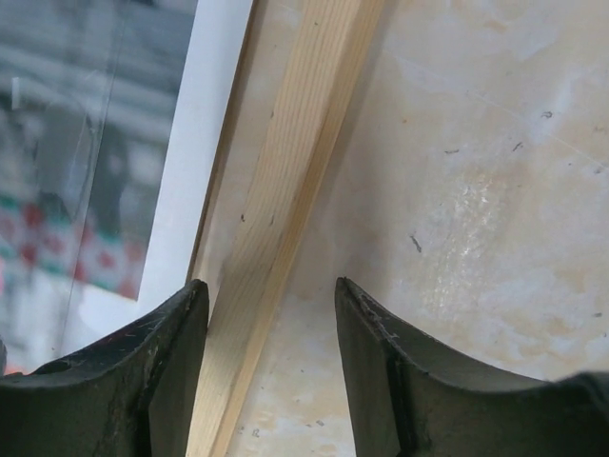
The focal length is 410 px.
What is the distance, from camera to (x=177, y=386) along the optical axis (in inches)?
3.88

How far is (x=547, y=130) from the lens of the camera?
0.130 meters

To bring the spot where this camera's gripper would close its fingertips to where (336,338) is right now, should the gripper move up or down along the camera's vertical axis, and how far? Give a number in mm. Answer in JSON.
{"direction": "down", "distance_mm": 20}

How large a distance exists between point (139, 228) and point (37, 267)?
4.9cm

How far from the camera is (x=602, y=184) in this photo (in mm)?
133

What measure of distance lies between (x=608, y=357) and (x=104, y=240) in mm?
186

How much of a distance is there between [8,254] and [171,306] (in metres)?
0.095

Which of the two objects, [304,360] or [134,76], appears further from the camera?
[304,360]

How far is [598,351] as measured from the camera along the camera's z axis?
147 millimetres

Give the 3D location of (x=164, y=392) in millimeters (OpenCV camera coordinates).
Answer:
(-31, 36, 87)

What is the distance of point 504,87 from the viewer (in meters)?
0.128

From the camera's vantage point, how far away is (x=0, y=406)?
0.040m

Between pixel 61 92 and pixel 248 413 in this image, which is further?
pixel 248 413

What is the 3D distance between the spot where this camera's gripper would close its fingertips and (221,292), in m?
0.019

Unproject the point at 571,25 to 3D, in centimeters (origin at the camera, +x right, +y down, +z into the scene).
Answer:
(7.7, -5.9, 12.2)

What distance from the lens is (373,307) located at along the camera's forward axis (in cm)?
11.5

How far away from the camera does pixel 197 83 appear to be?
133 mm

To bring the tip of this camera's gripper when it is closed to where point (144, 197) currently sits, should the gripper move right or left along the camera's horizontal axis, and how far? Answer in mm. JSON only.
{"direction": "left", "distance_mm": 46}

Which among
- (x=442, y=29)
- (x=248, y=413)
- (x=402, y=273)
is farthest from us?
(x=248, y=413)

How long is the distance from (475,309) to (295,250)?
0.067 metres

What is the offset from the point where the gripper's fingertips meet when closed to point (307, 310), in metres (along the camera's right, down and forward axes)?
(0.013, 0.009, 0.006)

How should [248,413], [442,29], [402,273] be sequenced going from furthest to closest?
[248,413]
[402,273]
[442,29]

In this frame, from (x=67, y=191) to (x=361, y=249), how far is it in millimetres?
110

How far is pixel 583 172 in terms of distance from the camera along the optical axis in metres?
0.132

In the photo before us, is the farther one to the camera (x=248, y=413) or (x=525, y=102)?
(x=248, y=413)

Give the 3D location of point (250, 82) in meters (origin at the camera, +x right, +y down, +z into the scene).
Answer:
(-0.018, -0.048, 0.133)
